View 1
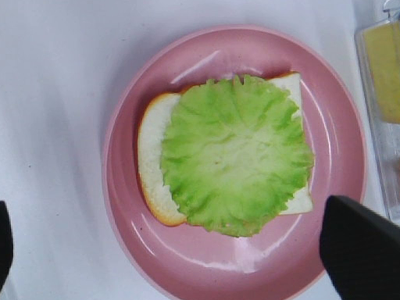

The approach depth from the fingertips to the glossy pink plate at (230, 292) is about 5.0 in.
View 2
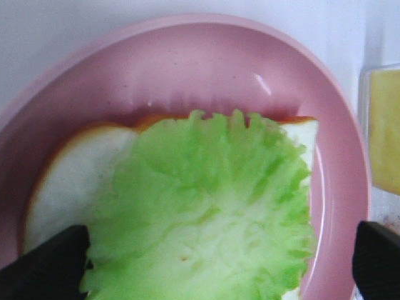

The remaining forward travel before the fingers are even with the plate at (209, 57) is 2.2 in.
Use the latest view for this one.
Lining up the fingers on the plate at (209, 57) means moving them 0.2 in to the left and 2.3 in up.
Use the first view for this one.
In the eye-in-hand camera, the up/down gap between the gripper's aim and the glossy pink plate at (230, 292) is 5.9 in down.
